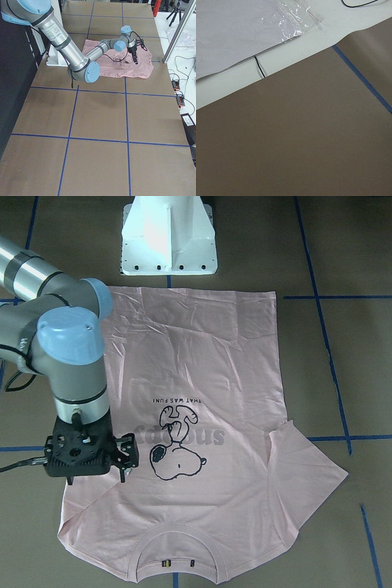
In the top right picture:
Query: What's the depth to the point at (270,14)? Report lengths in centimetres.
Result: 83.4 centimetres
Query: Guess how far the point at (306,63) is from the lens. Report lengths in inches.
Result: 23.2 inches
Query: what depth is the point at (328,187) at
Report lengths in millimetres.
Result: 440 millimetres
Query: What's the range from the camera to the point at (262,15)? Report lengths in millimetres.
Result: 835 millimetres
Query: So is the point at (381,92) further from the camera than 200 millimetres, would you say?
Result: yes
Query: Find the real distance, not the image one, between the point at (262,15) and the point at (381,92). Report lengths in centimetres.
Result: 46.5 centimetres
